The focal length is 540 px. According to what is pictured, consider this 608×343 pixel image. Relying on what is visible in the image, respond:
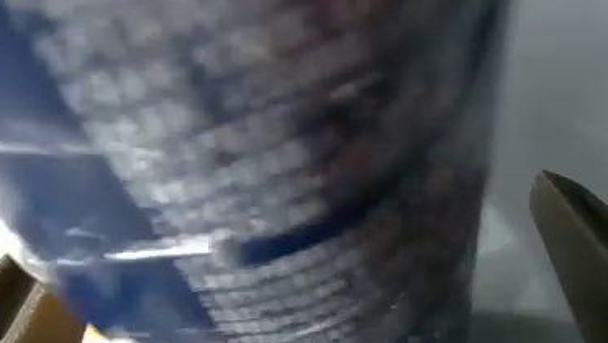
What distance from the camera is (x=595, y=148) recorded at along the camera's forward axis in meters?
0.22

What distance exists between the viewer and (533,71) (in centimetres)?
25.7

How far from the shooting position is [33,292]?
8.4 centimetres

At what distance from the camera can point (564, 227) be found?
10.8 cm

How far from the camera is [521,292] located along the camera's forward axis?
0.18m

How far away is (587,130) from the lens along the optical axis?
0.23 meters

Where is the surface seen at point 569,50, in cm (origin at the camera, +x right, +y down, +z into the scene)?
(12.8, -5.8, 26.3)

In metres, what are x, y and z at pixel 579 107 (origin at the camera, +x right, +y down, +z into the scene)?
(0.119, -0.027, 0.235)

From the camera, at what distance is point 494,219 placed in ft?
0.66

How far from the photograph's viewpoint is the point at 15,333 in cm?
7.6

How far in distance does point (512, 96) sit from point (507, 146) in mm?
34
